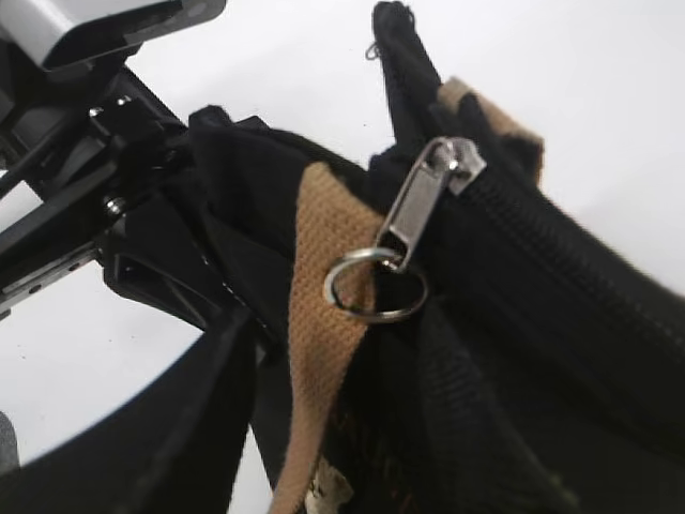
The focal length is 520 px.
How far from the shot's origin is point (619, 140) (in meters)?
0.330

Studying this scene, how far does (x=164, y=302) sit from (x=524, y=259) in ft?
0.549

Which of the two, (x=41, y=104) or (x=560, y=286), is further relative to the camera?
(x=41, y=104)

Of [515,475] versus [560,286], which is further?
[560,286]

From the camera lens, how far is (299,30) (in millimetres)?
505

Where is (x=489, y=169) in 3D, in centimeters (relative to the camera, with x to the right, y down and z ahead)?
(3.1, -1.5, 11.4)

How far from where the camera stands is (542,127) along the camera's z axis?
35.3 cm

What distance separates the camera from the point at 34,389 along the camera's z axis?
349mm

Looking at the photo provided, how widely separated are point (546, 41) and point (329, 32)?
0.635 feet

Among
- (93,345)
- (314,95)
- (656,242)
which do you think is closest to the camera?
(656,242)

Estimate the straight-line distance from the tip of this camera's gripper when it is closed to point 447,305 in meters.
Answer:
0.027

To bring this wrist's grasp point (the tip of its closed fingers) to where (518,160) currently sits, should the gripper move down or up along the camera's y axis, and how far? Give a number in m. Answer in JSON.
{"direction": "up", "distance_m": 0.043}

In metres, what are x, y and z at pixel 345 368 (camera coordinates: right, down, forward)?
(0.000, 0.037, 0.150)

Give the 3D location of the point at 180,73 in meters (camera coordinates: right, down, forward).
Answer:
(-0.163, -0.162, 0.522)

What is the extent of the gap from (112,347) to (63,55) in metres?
0.229

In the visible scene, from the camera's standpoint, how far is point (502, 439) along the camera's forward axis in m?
0.070

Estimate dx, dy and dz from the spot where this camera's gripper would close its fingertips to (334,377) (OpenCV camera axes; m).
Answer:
(-0.002, 0.015, 0.032)

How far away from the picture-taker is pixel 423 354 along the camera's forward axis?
4.55 inches

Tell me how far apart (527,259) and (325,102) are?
352 millimetres

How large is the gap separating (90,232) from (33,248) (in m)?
0.021

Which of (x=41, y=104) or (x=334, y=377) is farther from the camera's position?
(x=41, y=104)

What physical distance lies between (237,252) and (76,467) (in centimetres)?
12.8

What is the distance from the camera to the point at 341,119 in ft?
1.372

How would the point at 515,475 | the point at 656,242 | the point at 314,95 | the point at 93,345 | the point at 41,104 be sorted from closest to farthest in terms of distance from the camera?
the point at 515,475, the point at 41,104, the point at 656,242, the point at 93,345, the point at 314,95

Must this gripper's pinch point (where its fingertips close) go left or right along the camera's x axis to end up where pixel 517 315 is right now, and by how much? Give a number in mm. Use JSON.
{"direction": "right", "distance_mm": 38}

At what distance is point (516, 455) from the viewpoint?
0.065 m

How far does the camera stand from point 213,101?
0.480m
